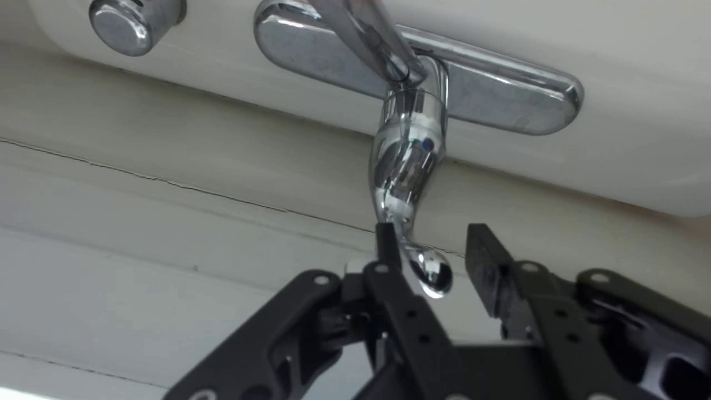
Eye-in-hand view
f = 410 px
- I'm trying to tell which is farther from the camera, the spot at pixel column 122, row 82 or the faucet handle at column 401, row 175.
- The spot at pixel column 122, row 82
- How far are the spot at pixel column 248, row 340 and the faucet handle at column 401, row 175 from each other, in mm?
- About 164 mm
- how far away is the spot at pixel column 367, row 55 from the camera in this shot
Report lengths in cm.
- About 22.5 cm
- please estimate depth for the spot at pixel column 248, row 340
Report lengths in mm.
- About 94 mm
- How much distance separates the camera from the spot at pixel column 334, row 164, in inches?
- About 15.0 in
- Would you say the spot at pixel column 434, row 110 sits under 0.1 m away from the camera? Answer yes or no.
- No
